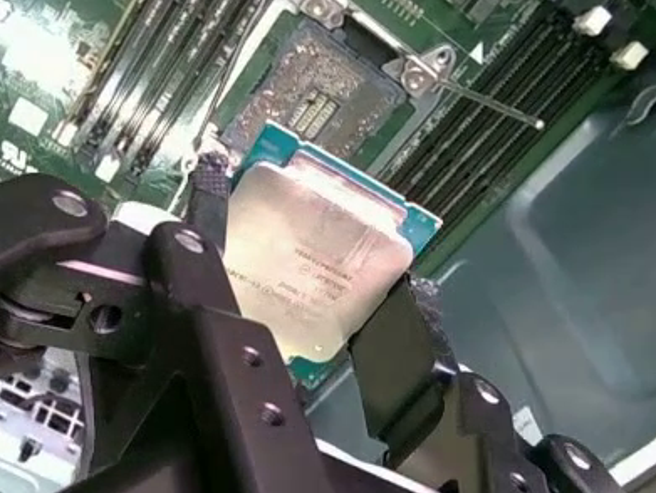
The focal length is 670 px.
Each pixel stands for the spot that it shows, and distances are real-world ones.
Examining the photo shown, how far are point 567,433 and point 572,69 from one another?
14.3cm

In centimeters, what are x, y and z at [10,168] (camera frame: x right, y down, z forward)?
(-13.6, -3.4, 27.7)

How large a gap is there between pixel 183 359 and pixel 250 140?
0.200m

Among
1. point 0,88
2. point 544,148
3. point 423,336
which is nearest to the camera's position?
point 423,336

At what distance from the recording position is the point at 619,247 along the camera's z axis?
23.4 cm

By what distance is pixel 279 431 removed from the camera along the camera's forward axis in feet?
0.244

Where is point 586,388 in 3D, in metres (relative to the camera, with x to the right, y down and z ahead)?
(0.078, 0.043, 0.208)

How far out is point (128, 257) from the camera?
0.346 feet

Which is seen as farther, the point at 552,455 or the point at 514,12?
the point at 514,12

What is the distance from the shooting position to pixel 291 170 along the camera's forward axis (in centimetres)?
13.8

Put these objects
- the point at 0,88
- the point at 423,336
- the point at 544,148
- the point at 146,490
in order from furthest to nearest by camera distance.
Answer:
the point at 544,148, the point at 0,88, the point at 423,336, the point at 146,490

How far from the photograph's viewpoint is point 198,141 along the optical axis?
27.3cm

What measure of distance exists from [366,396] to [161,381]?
6.4cm

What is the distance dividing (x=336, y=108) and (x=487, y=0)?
0.066m

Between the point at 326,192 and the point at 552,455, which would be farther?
the point at 326,192

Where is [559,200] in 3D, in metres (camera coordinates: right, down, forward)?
(0.091, -0.018, 0.278)

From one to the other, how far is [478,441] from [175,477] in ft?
0.163

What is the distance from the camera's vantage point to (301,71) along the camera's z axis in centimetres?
26.5

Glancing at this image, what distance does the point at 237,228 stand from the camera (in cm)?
14.1

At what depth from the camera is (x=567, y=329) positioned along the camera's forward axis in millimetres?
230

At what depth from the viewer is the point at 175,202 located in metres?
0.289

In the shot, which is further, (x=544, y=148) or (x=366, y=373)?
(x=544, y=148)
